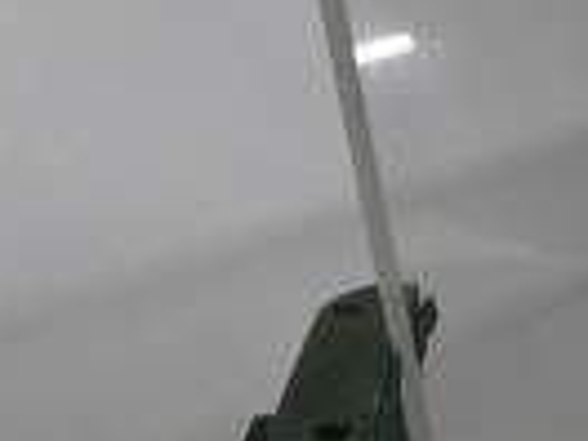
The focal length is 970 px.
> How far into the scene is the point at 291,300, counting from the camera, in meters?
approx. 0.184 m
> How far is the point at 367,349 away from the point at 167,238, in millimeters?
approx. 106 mm
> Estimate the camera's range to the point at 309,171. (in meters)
approx. 0.207 m
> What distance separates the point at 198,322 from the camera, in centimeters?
approx. 17.9 cm
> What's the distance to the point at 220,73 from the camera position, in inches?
approx. 8.8 in
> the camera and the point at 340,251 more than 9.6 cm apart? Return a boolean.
true
